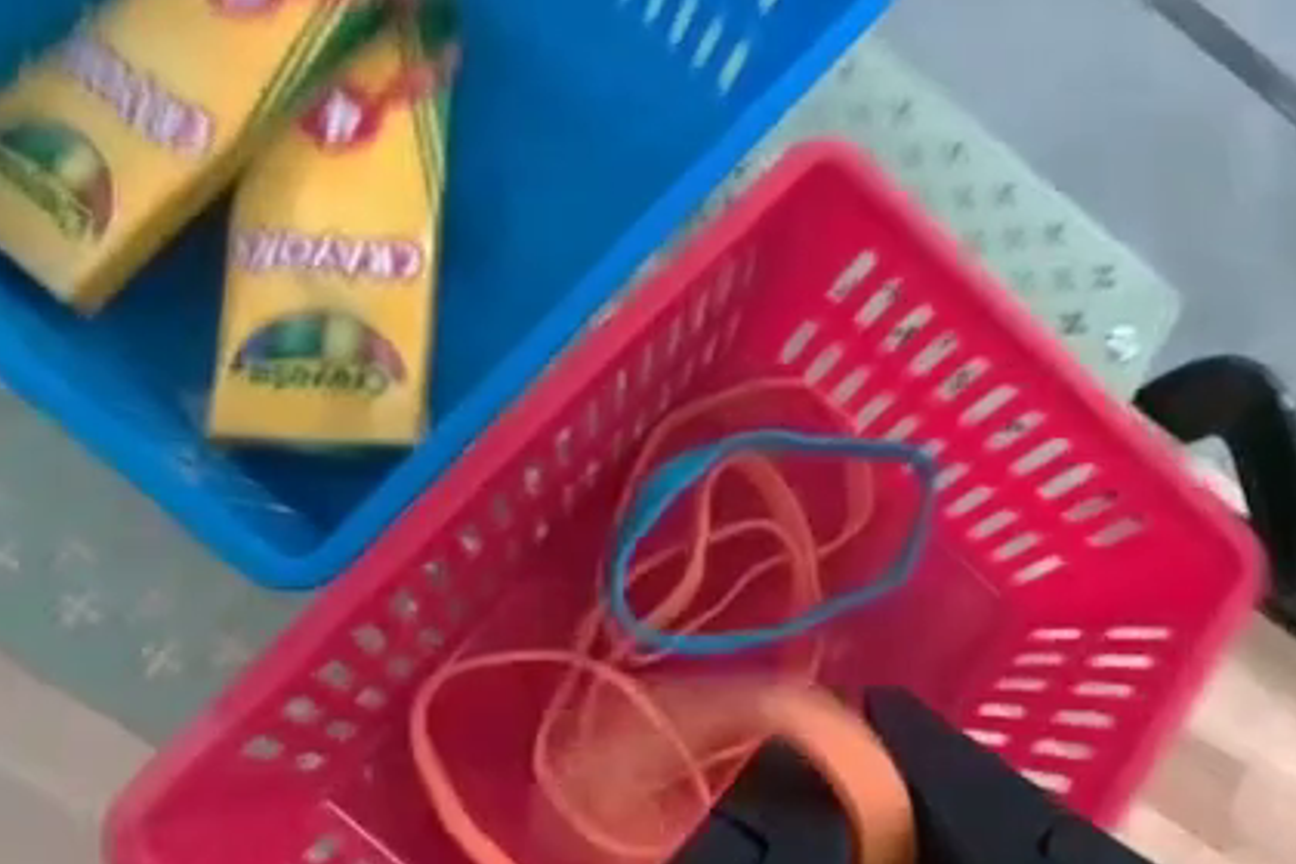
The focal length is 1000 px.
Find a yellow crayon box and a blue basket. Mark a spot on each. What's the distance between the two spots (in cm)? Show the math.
Yellow crayon box: pixel (337, 208), depth: about 17.8 cm
Blue basket: pixel (624, 87), depth: about 21.7 cm
Difference in the image plane: about 6.0 cm
Depth difference = 21.7 - 17.8 = 3.9 cm
Distance = sqrt(difference in the image plane^2 + depth difference^2) = sqrt(6.0^2 + 3.9^2) = 7.2 cm
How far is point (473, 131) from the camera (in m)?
0.210
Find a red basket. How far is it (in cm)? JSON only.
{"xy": [1063, 615], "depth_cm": 21.1}
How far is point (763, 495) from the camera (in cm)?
19.8
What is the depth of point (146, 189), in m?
0.163
